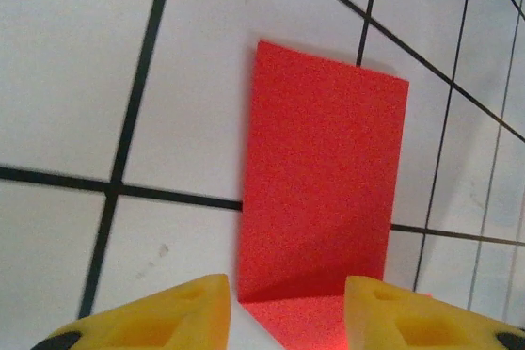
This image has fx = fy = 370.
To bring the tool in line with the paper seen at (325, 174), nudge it right.
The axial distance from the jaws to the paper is 74 mm.
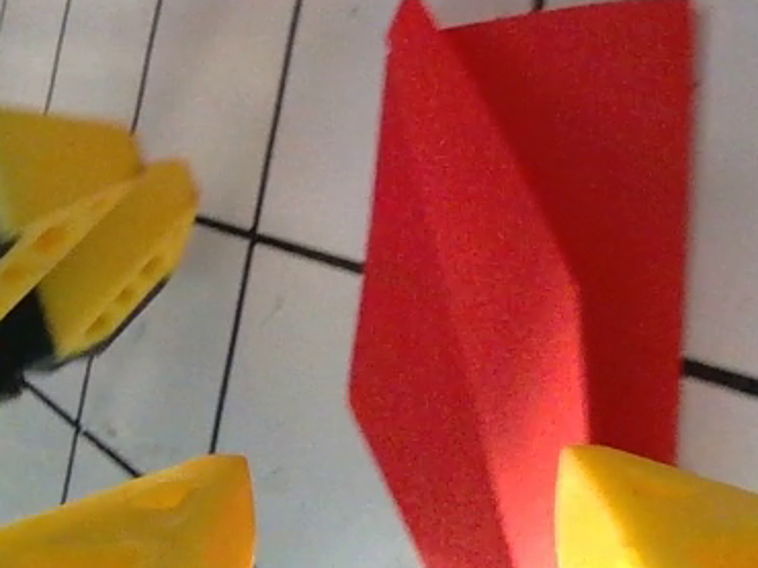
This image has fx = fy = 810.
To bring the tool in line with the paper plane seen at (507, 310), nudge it right.
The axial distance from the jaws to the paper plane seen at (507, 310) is 86 mm.
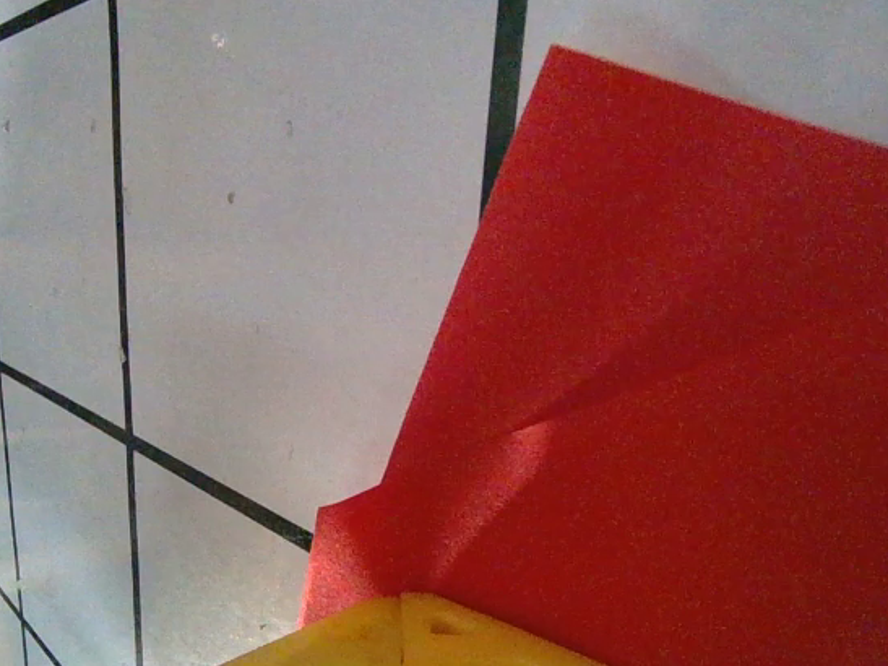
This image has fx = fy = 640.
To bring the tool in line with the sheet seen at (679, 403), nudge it right.
